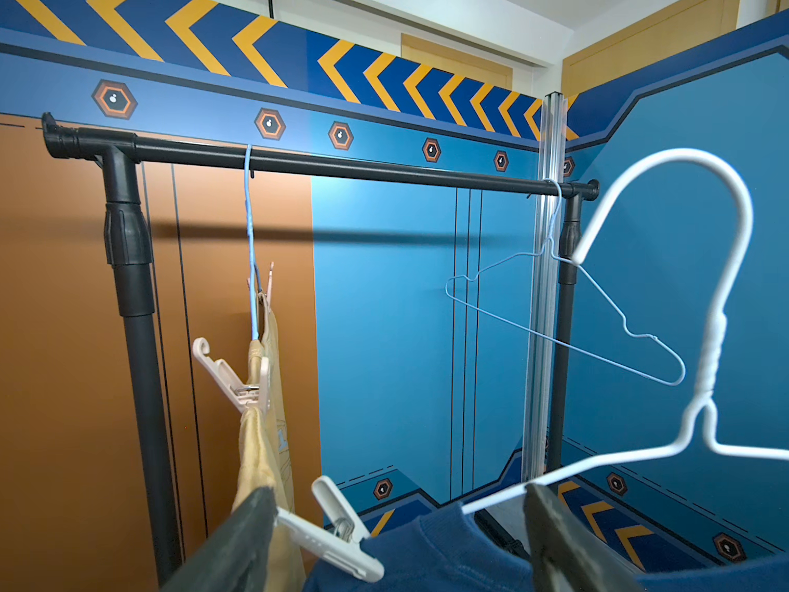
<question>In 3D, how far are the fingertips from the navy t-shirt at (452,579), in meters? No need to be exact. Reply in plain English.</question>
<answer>Straight-line range from the fingertips to the navy t-shirt at (452,579): 0.12 meters.</answer>
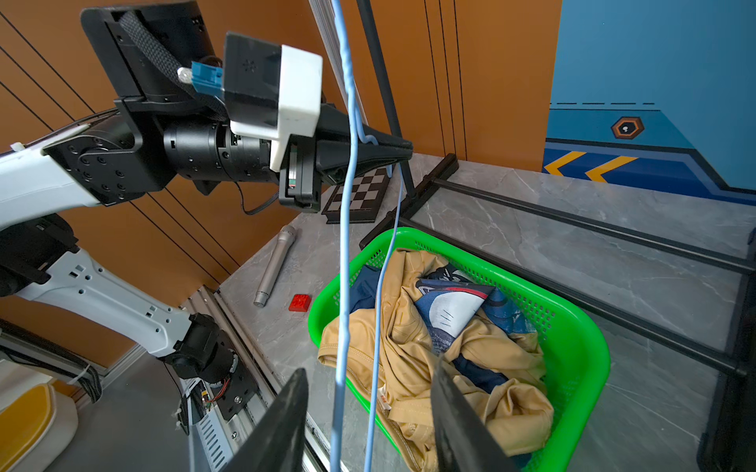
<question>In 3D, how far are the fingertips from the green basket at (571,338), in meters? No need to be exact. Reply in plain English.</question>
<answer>Straight-line range from the fingertips to the green basket at (571,338): 0.36 meters.</answer>
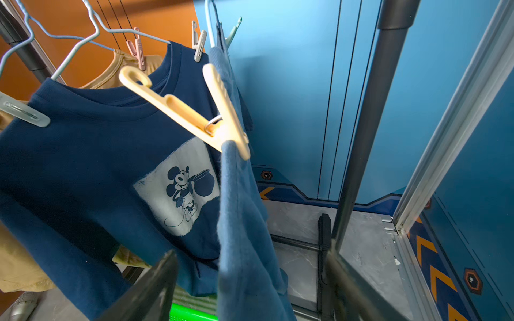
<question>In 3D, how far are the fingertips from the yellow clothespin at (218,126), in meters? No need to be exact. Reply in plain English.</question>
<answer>Straight-line range from the fingertips to the yellow clothespin at (218,126): 0.07 meters.</answer>
